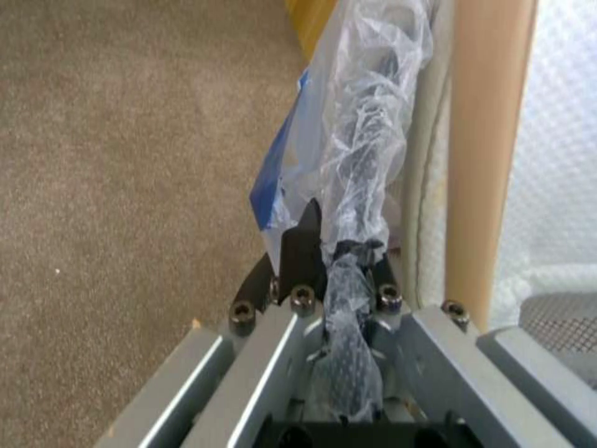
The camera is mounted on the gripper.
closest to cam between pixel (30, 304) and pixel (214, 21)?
pixel (30, 304)

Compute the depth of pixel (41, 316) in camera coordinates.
331 millimetres

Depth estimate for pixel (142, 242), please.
408 millimetres

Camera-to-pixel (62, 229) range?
371 millimetres

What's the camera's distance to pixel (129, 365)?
352 millimetres

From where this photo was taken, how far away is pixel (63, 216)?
377 millimetres

